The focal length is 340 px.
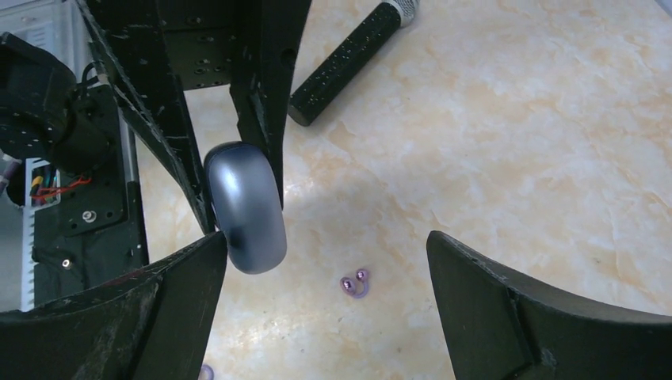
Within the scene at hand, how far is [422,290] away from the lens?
0.34m

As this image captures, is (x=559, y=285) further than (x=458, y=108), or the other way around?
(x=458, y=108)

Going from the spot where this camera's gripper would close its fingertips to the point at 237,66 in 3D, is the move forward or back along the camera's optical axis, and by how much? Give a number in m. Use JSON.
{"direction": "forward", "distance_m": 0.020}

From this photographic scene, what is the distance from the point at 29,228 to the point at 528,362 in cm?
49.8

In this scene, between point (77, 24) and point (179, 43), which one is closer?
point (179, 43)

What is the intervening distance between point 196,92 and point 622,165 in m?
0.51

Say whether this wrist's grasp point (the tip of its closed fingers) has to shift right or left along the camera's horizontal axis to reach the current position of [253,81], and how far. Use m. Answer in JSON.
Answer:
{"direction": "left", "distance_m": 0.032}

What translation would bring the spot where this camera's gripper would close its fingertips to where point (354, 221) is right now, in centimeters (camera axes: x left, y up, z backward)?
(-2.4, -1.0, -21.9)

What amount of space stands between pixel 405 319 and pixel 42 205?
0.43m

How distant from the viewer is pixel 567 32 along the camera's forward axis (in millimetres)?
443

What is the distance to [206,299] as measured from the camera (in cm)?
12.2

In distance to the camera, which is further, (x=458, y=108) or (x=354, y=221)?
(x=458, y=108)

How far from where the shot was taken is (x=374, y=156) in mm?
395

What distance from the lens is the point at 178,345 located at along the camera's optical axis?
101 mm

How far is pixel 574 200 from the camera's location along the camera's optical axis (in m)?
0.36

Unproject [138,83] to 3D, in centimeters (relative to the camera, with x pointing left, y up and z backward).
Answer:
(7.0, 3.8, -11.9)

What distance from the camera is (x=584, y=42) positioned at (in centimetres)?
43.6

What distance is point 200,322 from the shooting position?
0.12 metres

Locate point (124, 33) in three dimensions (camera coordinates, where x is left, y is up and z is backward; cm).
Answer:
(6.7, 5.0, -10.7)

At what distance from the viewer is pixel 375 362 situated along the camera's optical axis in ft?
1.04

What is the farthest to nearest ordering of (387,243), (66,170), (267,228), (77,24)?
(77,24) > (66,170) > (387,243) > (267,228)

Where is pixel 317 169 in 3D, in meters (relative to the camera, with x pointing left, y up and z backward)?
(0.022, 0.026, -0.393)

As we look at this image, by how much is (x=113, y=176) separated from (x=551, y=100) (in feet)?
1.72

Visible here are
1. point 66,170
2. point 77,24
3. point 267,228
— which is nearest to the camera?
point 267,228

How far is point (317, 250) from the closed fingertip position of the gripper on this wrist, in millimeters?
215

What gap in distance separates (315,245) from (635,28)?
1.621ft

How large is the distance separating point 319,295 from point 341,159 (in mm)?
153
